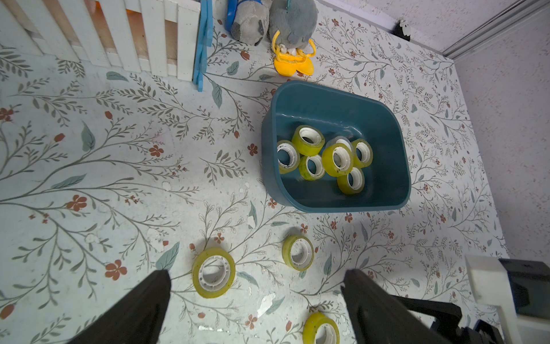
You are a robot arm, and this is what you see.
estimated depth of the spot at (x=391, y=317) - 6.8 cm
the spot at (x=181, y=108) depth from viewpoint - 25.9 cm
nearest pick (the spot at (x=490, y=181), the spot at (x=329, y=138)) - the spot at (x=329, y=138)
depth of the spot at (x=66, y=239) - 17.8 cm
depth at the spot at (x=140, y=172) - 22.3 cm
